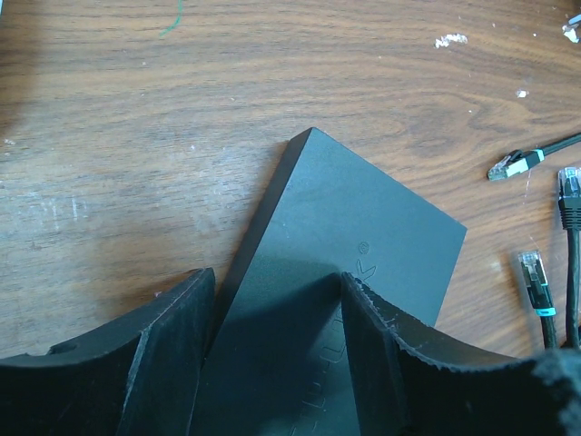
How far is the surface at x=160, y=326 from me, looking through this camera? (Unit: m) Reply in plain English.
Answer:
Depth: 0.087 m.
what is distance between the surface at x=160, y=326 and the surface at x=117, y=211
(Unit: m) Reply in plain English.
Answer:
The distance is about 0.072 m.
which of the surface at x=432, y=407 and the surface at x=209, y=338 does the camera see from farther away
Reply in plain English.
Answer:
Farther: the surface at x=209, y=338
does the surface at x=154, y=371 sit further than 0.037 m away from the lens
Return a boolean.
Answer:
True
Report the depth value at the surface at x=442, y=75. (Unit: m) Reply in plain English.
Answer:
0.211 m.
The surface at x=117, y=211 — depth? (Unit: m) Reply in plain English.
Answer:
Roughly 0.140 m from the viewpoint.
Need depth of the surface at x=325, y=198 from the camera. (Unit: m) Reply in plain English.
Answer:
0.148 m or so.
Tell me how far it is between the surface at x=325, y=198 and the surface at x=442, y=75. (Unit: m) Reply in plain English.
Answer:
Straight line: 0.125 m.
